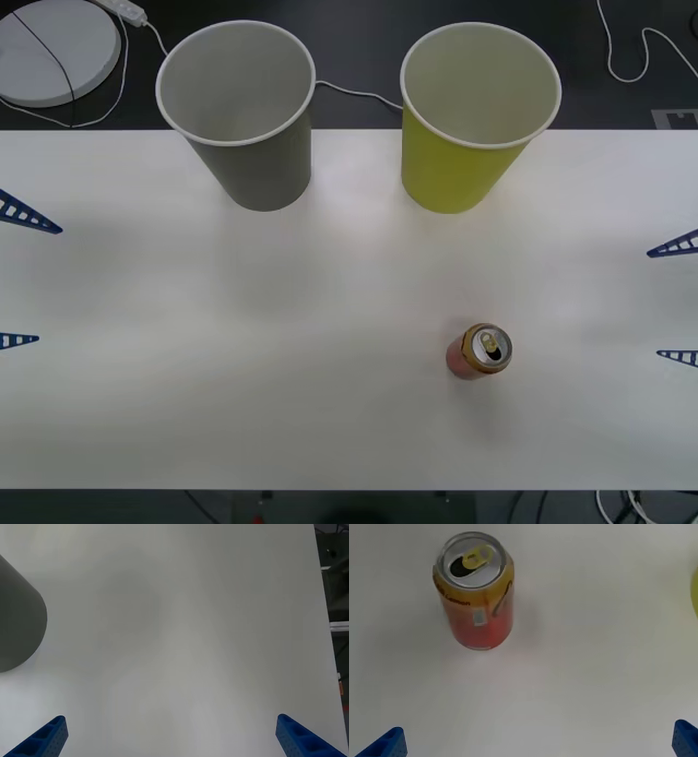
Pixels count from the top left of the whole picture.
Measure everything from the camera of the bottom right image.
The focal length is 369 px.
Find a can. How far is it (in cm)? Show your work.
Position in the image: (475, 590)
Endpoints: (438, 590), (513, 590)
Apparent span = 513 - 438 = 75 px
Real span ≈ 6.1 cm
Depth = focal length * real span / apparent span = 369 * 6.1 / 75 = 30.0 cm
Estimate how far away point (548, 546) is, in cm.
44.4
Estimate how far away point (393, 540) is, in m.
0.42
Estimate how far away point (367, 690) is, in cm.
34.8
